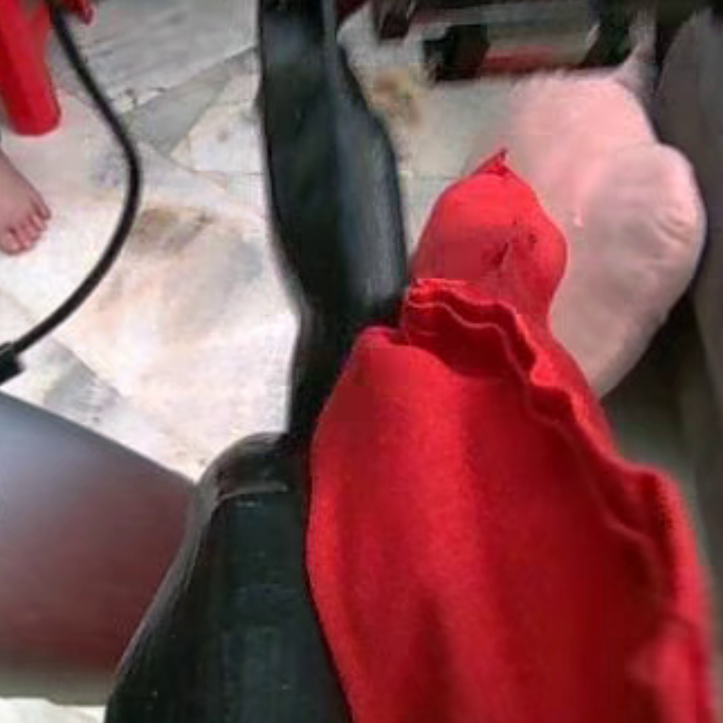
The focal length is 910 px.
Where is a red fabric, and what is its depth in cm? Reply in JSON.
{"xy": [506, 575], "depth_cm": 6.4}
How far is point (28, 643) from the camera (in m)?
0.27
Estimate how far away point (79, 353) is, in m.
1.08
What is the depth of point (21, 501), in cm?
26.9
